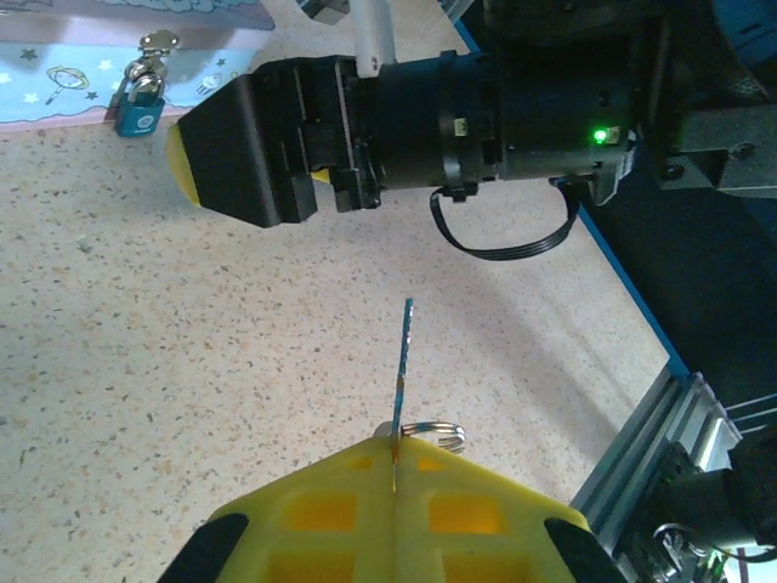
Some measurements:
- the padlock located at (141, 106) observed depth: 271 mm
